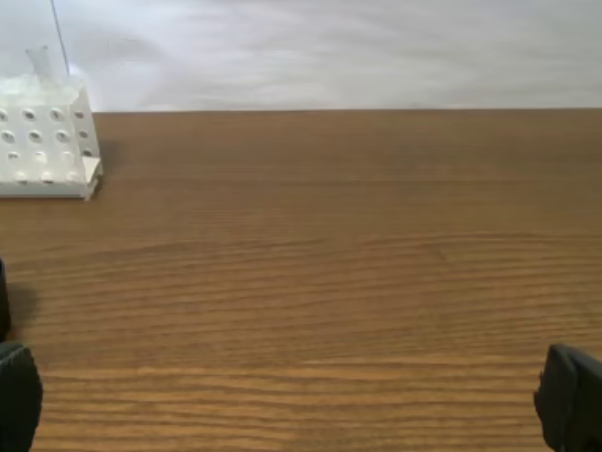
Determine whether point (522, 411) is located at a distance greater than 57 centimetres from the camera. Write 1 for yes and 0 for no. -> 0
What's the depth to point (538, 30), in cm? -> 59.4 centimetres.
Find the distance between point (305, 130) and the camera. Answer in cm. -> 57.9 centimetres.
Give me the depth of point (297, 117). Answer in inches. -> 23.9 inches.
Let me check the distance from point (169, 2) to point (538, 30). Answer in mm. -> 417 millimetres.
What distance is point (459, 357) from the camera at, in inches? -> 12.7 inches.
